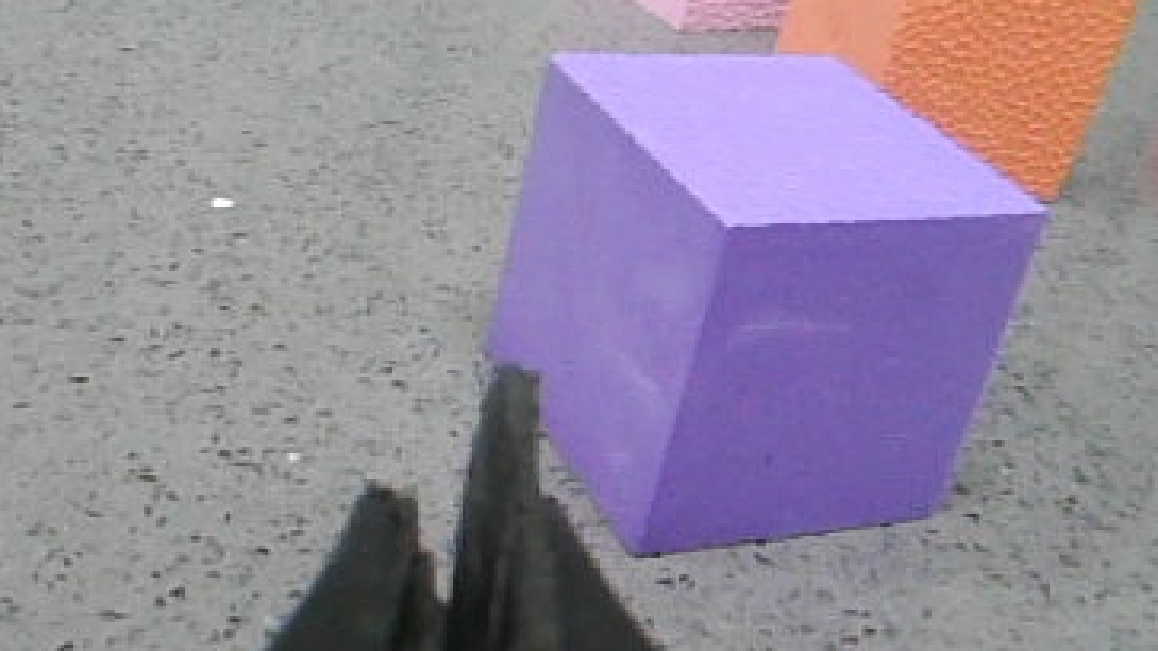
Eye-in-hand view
[request] Someone directly behind the camera, looking where it looks, wants to face the purple block at pixel (760, 288). Should they turn left or right?
[reply] right
[request] If this photo were printed across a two-page spread, which page would the purple block at pixel (760, 288) be on, left or right?
[reply] right
